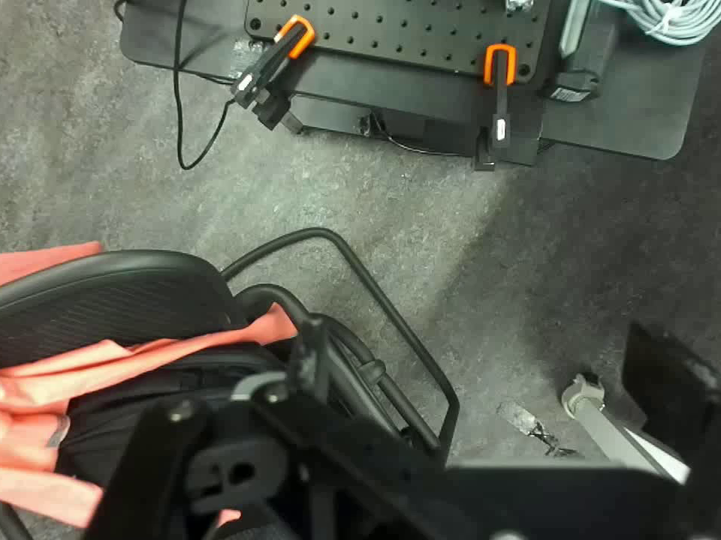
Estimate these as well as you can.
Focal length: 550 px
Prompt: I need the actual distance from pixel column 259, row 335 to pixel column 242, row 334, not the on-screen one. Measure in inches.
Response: I get 1.6 in.

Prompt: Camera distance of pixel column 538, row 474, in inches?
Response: 3.7 in or so.

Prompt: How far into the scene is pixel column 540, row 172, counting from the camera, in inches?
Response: Depth: 54.0 in.

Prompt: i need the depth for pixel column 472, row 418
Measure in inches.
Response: That's 55.7 in.

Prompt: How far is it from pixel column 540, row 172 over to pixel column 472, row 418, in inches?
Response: roughly 25.6 in

